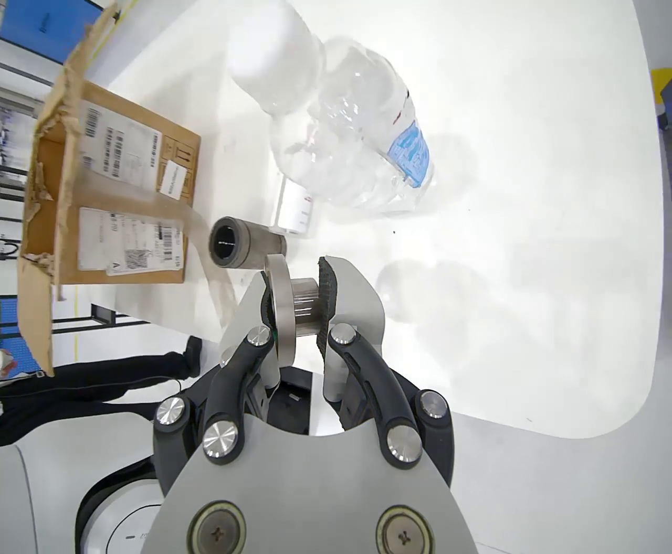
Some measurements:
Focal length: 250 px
### Could you tell me how far apart the small white bottle seen at 292,210 and the dark metal cylinder seen at 242,244 really are?
[A] 3.7 cm
[B] 5.9 cm
B

### In this image, is the dark metal cylinder seen at 242,244 narrower than 6.9 cm?
[A] Yes
[B] No
A

### What's your best estimate of how long the dark metal cylinder seen at 242,244 is?
[A] 8.0 cm
[B] 11.3 cm
[C] 5.6 cm
[D] 4.0 cm
A

### Give me the depth of the small white bottle seen at 292,210.
[A] 25.3 cm
[B] 36.5 cm
[C] 52.6 cm
[D] 17.5 cm
A

